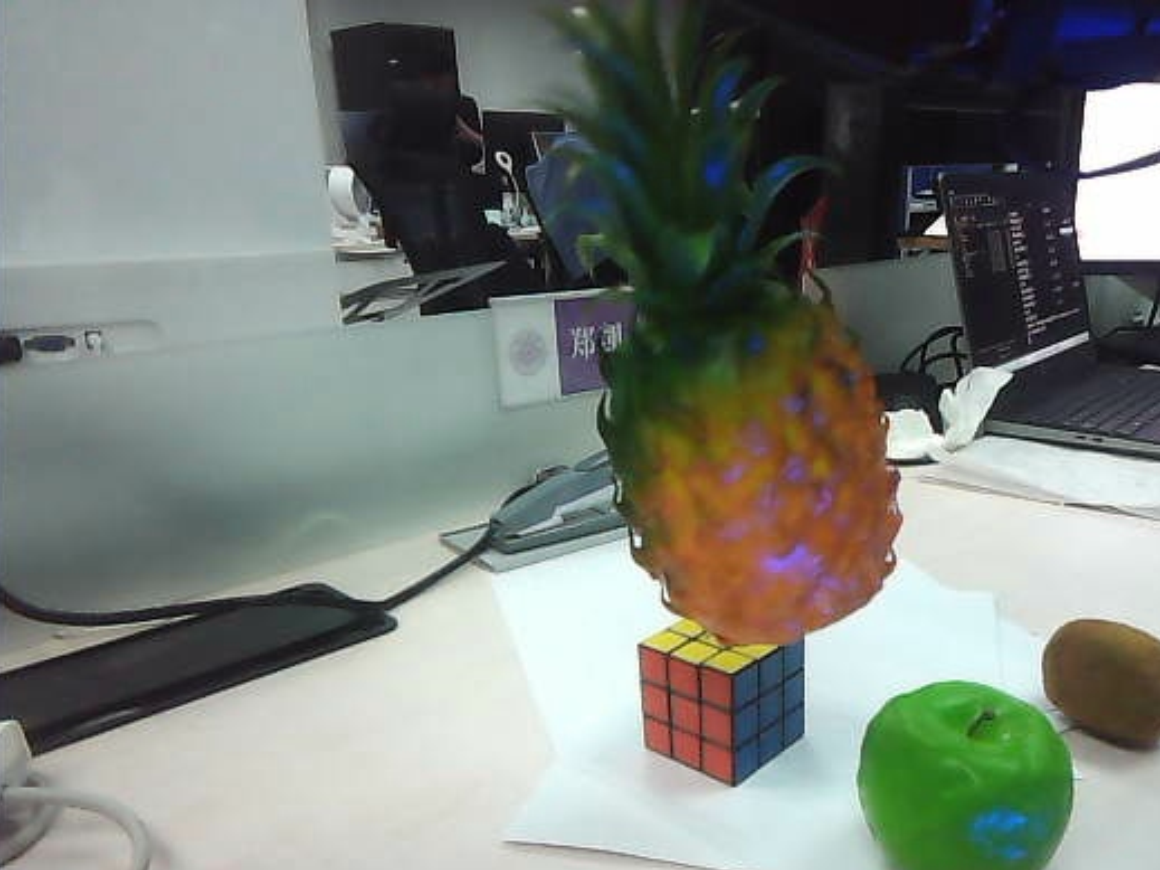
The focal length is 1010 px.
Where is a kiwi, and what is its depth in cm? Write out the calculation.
Location: (1114, 683)
Endpoints: (1092, 733), (1139, 630)
Size in the image = sqrt((1139 - 1092)**2 + (733 - 630)**2) = 113 px
Real size ~ 5.5 cm
Depth = focal length * real size / size in the image = 1010 * 5.5 / 113 = 49.2 cm
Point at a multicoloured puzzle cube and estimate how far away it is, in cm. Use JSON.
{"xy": [723, 701], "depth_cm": 44.6}
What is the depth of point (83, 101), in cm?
69.3
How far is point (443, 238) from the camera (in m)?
2.42
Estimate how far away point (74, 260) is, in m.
0.71
